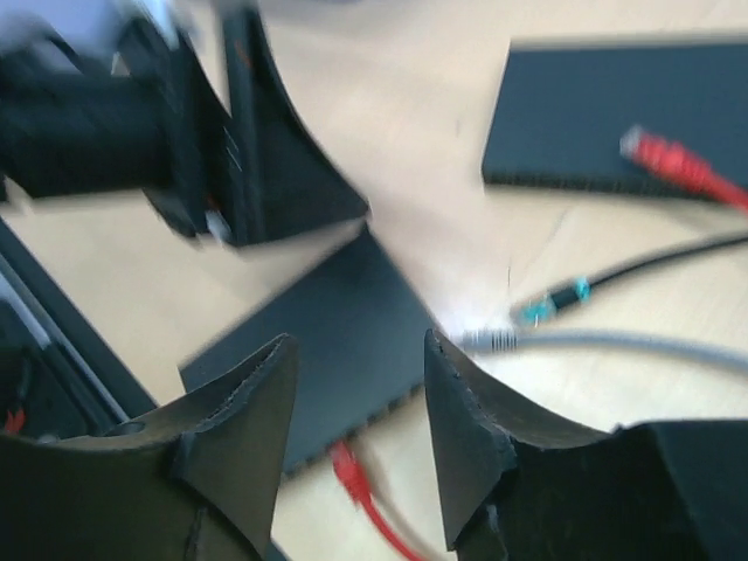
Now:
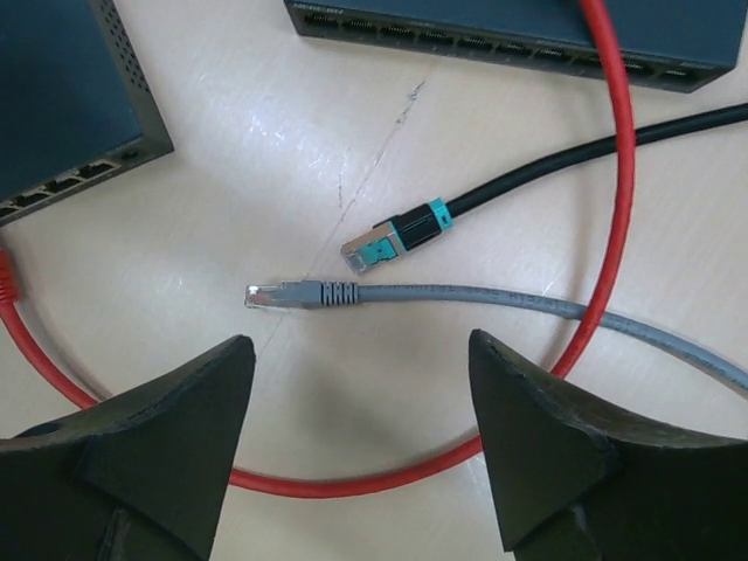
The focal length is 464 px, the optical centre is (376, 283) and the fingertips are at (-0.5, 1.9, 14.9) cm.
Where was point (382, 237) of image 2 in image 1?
[539, 303]
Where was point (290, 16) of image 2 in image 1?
[482, 174]
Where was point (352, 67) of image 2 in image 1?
[519, 204]
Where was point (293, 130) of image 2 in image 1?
[480, 242]
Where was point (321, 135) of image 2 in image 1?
[497, 245]
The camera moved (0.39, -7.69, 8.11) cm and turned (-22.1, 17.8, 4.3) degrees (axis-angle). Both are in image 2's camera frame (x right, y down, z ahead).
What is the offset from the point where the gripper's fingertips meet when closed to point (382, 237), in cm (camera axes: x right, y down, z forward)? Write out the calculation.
In image 1: (539, 303)
Lens distortion: small
Without the rotation = (539, 303) rotated by (22.1, -17.8, -4.3) degrees = (386, 113)
Parallax in y = 113 - 237 = -124 px
Pixels from centre = 113 - 283 = -170 px
Depth = (focal length × move down - pixels from centre × move ahead) / parallax = (464 × (-7.69) - (-170) × 8.11) / (-124) = (-3568.16 - (-1378.7)) / (-124) = -2189.46 / (-124) = 17.7 cm
Right of the camera = (x - centre x) × depth / focal length = (382 - 376) × 17.7 / 464 = 0.2 cm
Down from the camera = (y - centre y) × depth / focal length = (237 - 283) × 17.7 / 464 = -1.8 cm
Offset = (right, down, depth) - fingertips = (0.2, -1.8, 17.7) - (-0.5, 1.9, 14.9) = (0.7, -3.7, 2.8) cm
Between the fingers? no
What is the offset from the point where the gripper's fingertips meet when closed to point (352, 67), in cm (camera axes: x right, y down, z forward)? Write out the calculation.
In image 1: (519, 204)
Lens distortion: small
Without the rotation = (519, 204) rotated by (22.1, -17.8, -4.3) degrees = (365, -3)
Parallax in y = -3 - 67 = -70 px
Pixels from centre = -3 - 283 = -286 px
Depth = (focal length × move down - pixels from centre × move ahead) / parallax = (464 × (-7.69) - (-286) × 8.11) / (-70) = (-3568.16 - (-2319.46)) / (-70) = -1248.7 / (-70) = 17.8 cm
Right of the camera = (x - centre x) × depth / focal length = (352 - 376) × 17.8 / 464 = -0.9 cm
Down from the camera = (y - centre y) × depth / focal length = (67 - 283) × 17.8 / 464 = -8.3 cm
Offset = (right, down, depth) - fingertips = (-0.9, -8.3, 17.8) - (-0.5, 1.9, 14.9) = (-0.4, -10.2, 2.9) cm
Between the fingers? no
